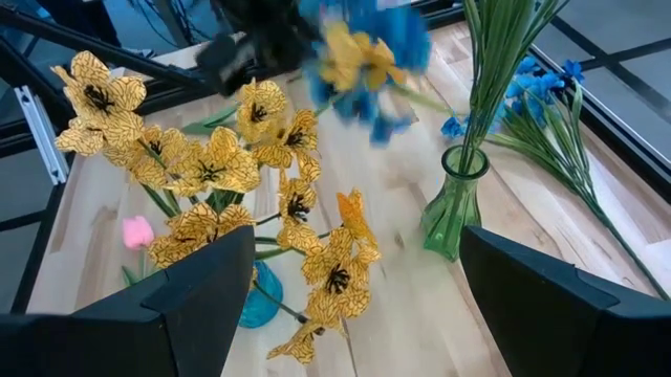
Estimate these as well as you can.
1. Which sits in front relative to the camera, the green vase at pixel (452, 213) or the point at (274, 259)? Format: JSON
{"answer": "green vase at pixel (452, 213)"}
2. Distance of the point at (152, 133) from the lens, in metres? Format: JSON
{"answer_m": 0.175}
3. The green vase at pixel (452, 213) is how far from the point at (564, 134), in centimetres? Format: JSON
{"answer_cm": 19.9}
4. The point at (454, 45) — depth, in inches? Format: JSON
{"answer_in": 22.3}
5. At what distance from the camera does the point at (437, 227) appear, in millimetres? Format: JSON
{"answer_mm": 339}
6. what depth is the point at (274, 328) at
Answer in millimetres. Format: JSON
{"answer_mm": 345}
